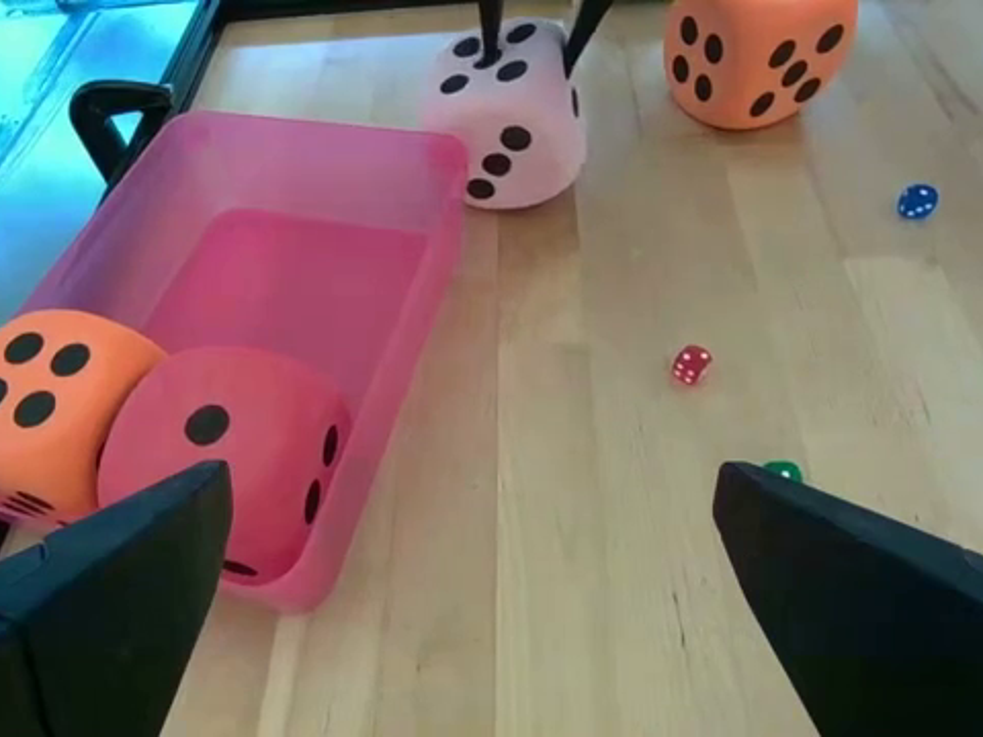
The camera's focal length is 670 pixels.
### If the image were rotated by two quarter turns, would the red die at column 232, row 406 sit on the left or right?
Right.

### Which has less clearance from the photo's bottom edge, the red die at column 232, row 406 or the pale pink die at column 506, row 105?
The red die.

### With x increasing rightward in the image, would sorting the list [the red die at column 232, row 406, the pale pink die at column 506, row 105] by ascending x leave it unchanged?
Yes.

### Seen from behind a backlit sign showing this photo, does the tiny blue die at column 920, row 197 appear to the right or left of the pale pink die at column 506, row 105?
Left.

